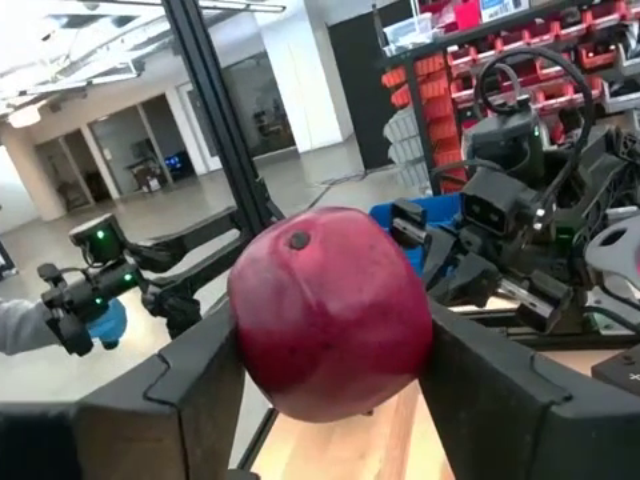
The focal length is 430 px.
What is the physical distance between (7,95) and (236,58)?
2.639 metres

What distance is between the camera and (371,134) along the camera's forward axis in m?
4.826

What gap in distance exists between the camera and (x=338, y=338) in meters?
0.078

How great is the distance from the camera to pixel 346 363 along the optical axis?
7.9 centimetres

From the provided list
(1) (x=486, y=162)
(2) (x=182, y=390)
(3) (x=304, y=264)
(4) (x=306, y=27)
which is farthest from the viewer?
(4) (x=306, y=27)

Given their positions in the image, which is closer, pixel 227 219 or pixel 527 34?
pixel 227 219

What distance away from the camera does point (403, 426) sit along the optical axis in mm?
512

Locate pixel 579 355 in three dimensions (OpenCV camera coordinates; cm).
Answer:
(31.1, 13.9, 54.1)

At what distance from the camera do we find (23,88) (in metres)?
4.569

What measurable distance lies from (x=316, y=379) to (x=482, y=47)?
2265 millimetres

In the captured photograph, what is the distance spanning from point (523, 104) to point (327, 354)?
44.8 centimetres

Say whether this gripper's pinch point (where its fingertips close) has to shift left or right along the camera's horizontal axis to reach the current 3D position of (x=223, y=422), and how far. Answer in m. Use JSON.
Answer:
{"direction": "left", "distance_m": 0.019}

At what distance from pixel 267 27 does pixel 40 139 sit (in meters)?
3.087

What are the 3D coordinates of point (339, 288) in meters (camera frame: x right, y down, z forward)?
(0.003, 0.009, 0.080)

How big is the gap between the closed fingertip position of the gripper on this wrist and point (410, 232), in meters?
0.376

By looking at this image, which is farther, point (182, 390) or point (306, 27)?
point (306, 27)

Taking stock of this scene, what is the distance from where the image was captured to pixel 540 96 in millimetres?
1984

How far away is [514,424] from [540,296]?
36.5cm

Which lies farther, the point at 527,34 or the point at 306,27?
the point at 306,27

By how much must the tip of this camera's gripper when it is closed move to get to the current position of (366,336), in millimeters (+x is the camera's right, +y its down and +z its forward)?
(7, -2, -30)

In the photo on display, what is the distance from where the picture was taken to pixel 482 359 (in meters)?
0.074

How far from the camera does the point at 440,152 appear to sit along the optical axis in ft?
8.744

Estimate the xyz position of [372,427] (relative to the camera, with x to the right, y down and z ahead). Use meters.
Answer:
(0.062, 0.227, 0.524)

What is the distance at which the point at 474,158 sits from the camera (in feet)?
1.442

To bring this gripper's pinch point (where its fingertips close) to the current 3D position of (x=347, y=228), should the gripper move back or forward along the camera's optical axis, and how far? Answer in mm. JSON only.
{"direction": "back", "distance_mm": 22}

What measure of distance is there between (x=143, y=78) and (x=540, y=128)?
18.461ft

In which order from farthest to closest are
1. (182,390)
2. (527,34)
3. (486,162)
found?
1. (527,34)
2. (486,162)
3. (182,390)
